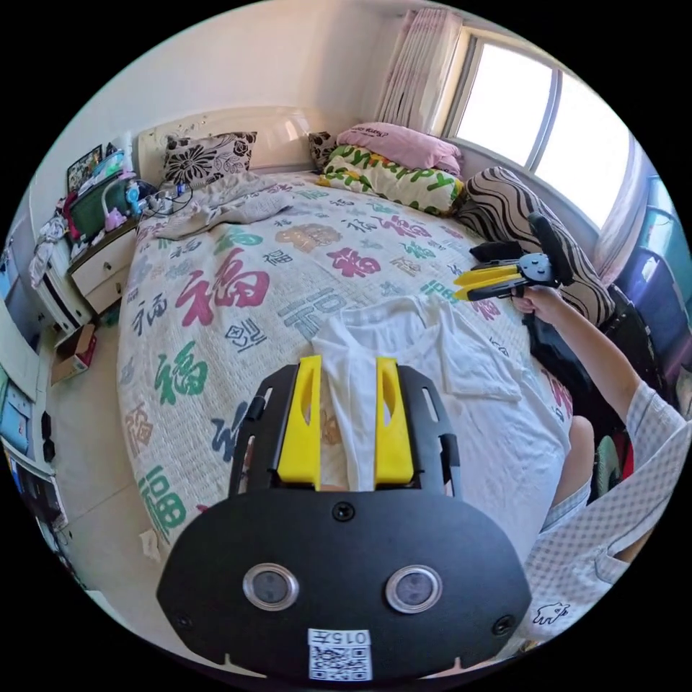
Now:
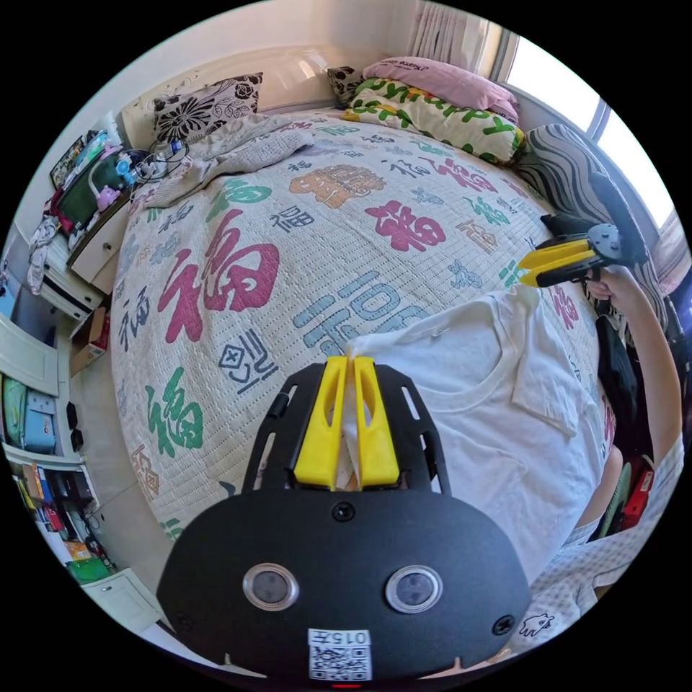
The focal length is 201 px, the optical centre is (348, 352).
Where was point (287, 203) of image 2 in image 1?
[274, 248]
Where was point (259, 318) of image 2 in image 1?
[255, 312]
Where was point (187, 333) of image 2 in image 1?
[200, 320]
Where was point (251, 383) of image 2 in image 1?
[247, 346]
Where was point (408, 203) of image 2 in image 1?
[356, 249]
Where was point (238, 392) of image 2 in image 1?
[237, 351]
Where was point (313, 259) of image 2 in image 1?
[291, 280]
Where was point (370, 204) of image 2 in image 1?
[330, 250]
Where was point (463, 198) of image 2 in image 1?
[399, 243]
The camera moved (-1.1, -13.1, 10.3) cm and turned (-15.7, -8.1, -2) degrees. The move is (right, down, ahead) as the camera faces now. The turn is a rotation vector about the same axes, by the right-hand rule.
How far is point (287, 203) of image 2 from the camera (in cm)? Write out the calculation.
Same point in image 1: (274, 248)
Lens distortion: too large to triangulate
Depth by eye ≈ 30.0 cm
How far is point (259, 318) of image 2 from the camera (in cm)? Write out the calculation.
Same point in image 1: (255, 312)
Lens distortion: too large to triangulate
Depth by eye ≈ 22.6 cm
